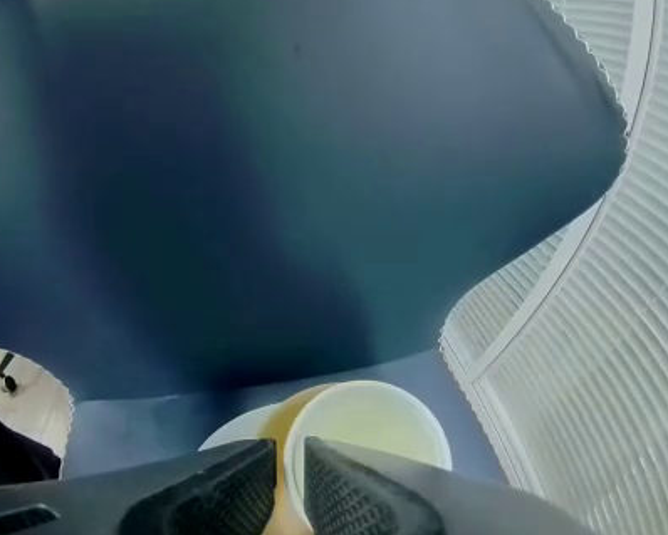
<question>Could you estimate how far the cup at (368, 433) is from the camera?</question>
<answer>around 12.7 cm</answer>
<question>For this image, determine the depth of the saucer at (232, 430).</question>
<answer>around 14.6 cm</answer>
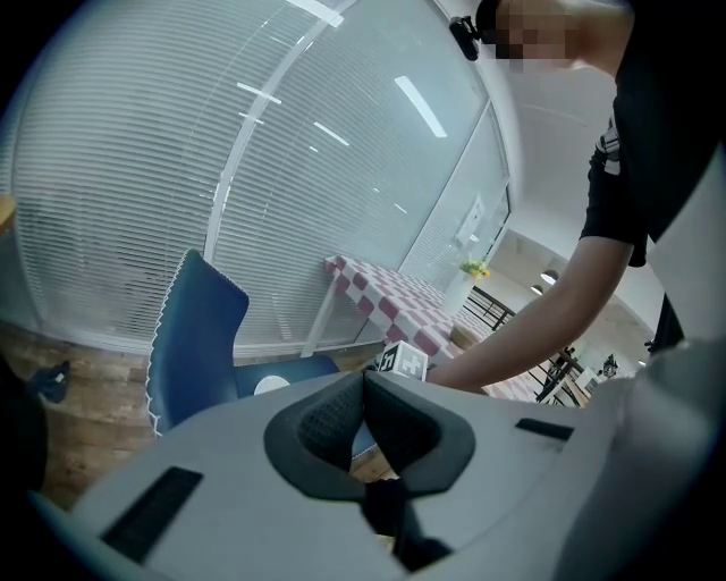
<question>Could you estimate how far pixel (262, 358) is from the camera?</question>
<answer>around 96.1 cm</answer>
<question>For this image, determine the depth of pixel (317, 157).</question>
<answer>around 57.6 cm</answer>
